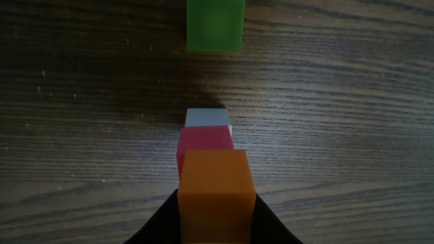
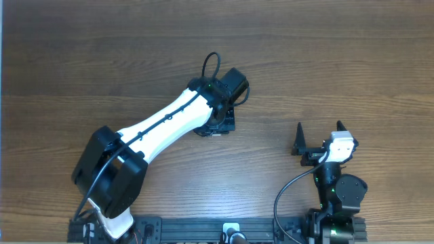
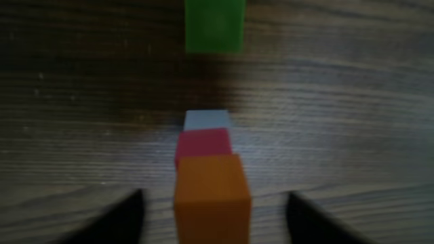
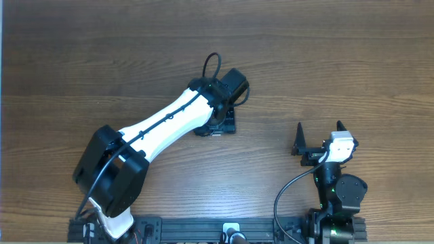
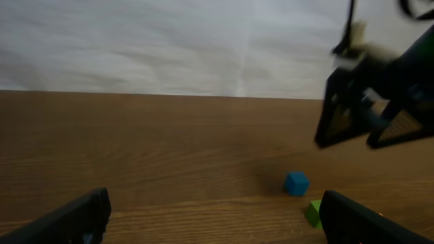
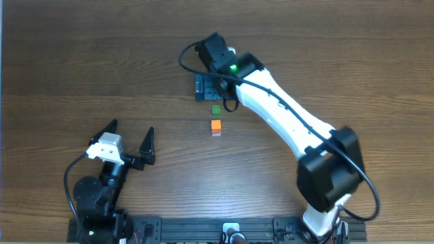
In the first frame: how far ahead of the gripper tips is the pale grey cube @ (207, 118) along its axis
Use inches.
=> 1.8 in.
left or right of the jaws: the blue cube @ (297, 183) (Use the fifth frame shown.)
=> Right.
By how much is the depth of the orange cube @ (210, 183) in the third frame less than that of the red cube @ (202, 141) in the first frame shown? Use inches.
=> 1.1 in.
